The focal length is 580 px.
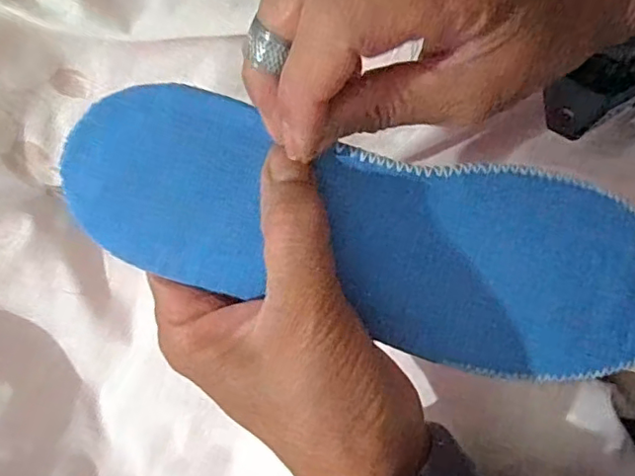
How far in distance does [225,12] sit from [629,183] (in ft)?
0.811

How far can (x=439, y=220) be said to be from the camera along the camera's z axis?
215 millimetres

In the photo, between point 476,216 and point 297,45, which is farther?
point 476,216

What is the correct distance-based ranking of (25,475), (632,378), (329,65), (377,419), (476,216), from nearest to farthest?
(329,65) → (377,419) → (476,216) → (632,378) → (25,475)

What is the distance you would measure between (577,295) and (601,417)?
5.0cm

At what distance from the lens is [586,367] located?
237 mm

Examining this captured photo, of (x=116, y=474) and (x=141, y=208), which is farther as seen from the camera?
(x=116, y=474)

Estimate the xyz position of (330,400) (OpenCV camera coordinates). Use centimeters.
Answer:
(0.4, 4.8, 17.3)

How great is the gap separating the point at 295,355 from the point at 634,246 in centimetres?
15.4

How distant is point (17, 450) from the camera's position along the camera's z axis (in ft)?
1.143

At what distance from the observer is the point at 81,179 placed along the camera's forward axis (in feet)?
0.609

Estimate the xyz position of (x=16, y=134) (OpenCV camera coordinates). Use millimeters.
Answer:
(-195, -67, 374)

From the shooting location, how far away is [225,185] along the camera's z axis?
19.5 centimetres

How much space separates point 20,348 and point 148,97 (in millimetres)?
253

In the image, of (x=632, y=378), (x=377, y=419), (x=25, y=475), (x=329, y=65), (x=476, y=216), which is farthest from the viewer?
(x=25, y=475)

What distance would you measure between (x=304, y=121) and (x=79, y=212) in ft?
0.264

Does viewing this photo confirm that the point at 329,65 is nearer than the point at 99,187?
Yes

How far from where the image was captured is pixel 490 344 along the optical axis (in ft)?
0.735

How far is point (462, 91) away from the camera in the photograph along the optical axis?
0.605ft

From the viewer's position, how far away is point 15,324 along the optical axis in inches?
14.64

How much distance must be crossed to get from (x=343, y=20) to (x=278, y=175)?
5.8 cm

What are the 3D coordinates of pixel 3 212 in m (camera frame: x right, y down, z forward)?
(-0.201, -0.016, 0.369)

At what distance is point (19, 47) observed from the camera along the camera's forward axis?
0.365 m
